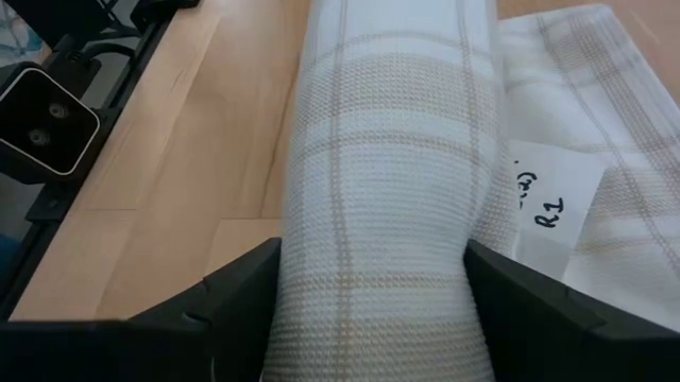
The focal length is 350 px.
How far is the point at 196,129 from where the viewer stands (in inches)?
7.84

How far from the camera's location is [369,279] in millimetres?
83

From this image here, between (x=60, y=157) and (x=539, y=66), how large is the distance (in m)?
0.258

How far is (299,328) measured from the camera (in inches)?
3.25

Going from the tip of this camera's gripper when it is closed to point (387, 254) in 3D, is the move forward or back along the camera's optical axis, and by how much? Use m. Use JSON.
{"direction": "back", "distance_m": 0.022}

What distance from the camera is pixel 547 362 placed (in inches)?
2.64

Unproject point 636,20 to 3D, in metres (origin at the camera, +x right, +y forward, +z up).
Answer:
(0.156, 0.179, 0.090)

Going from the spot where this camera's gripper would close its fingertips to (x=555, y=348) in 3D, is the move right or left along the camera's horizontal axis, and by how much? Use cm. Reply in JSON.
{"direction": "right", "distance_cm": 3.0}

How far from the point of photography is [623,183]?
135 mm

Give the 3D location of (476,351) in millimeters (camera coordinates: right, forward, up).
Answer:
(33, 84, -39)

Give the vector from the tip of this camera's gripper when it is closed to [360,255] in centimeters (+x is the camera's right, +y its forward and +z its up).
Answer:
(-0.5, -2.3, 0.3)

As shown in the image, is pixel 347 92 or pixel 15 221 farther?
pixel 15 221

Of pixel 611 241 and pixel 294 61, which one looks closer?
pixel 611 241

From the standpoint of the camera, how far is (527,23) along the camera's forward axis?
19.3 centimetres

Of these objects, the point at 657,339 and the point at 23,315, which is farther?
the point at 23,315

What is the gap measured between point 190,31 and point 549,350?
0.920ft

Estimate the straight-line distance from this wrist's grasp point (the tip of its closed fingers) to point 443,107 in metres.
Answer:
0.051

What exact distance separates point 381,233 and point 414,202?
1.4 centimetres

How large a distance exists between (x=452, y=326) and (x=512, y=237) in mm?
48

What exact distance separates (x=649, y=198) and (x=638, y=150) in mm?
24

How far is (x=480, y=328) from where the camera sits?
8.8 cm

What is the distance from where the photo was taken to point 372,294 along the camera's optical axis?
82mm

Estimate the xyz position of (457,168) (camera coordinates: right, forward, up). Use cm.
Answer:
(3.5, 10.4, 0.7)

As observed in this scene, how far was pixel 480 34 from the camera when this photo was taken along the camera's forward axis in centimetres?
13.2

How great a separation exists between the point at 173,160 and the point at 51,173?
0.201 ft

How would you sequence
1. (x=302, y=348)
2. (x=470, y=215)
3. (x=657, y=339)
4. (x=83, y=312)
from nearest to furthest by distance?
(x=657, y=339) < (x=302, y=348) < (x=470, y=215) < (x=83, y=312)

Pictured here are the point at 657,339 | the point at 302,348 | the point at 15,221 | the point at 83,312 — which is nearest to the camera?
the point at 657,339
